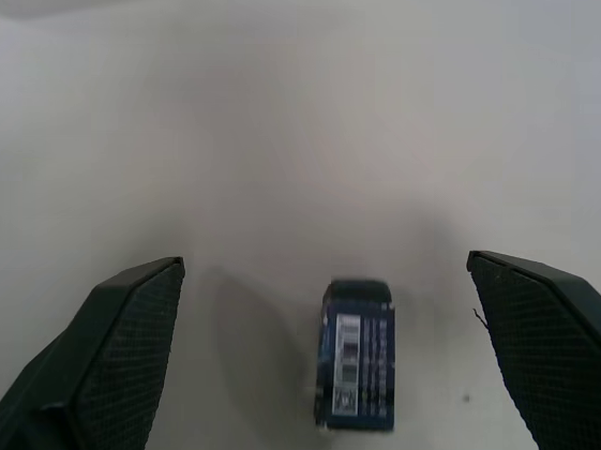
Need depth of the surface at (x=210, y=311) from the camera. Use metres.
0.10m.
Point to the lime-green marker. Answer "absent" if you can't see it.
absent
